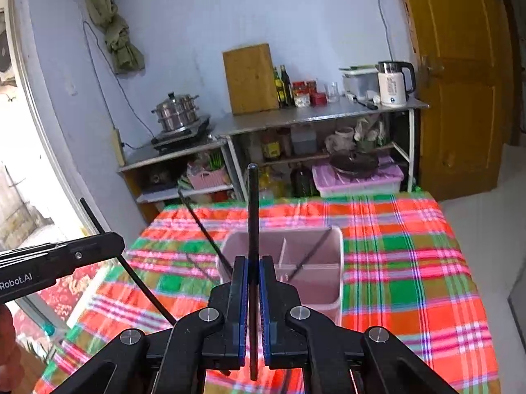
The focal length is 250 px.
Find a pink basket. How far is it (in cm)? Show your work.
Pixel: (207, 180)
Endpoints: (190, 183), (228, 175)
Apparent size = √((228 − 190)² + (183 − 175)²) = 39 px
Actual size ≈ 22.9 cm
Distance = focal length × actual size / apparent size = 250 × 22.9 / 39 = 146.8 cm
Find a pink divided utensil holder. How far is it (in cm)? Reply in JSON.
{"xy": [319, 281], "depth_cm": 28.1}
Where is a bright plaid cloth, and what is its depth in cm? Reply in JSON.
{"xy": [408, 281], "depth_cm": 32.7}
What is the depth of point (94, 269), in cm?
166.9
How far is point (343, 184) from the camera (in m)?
1.342
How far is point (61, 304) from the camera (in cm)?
137.0
